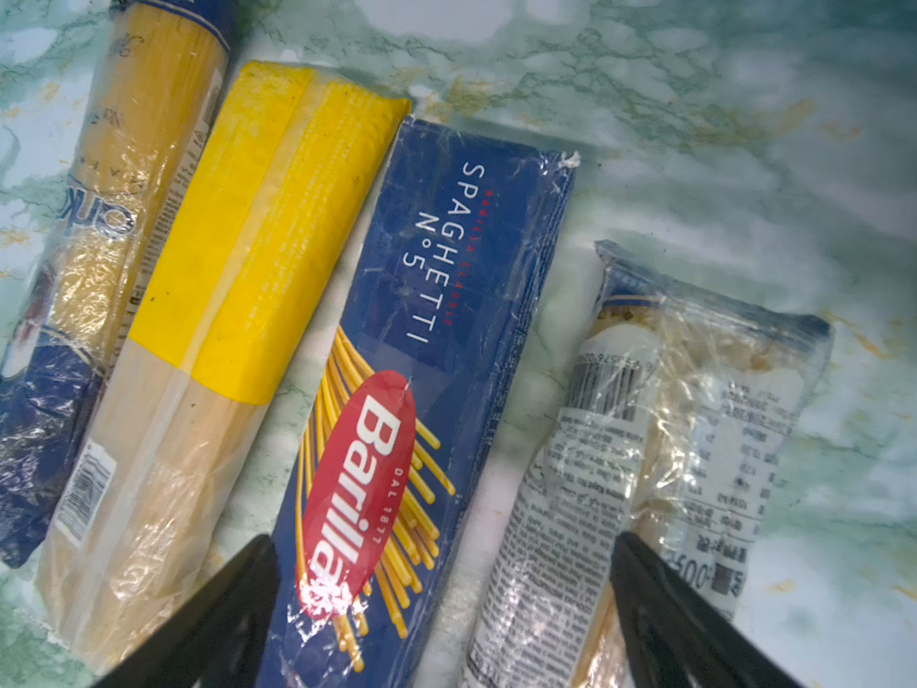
Operator: left or right: which way does the yellow-topped package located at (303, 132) go to reach the dark blue Barilla pack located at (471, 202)? Return JSON.
Robot: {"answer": "right"}
Operator: Would the gripper, opening to 5 cm, be wide enough for the yellow-topped package? Return JSON.
Robot: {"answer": false}
Operator: If the robot picked up the white label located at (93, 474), would it need to carry it left or right to reach the yellow-topped package? Return JSON.
Robot: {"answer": "right"}
Operator: Judging by the image, which way, down or up, should the dark blue Barilla pack go to reach the white label? Return JSON.
Robot: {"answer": "down"}
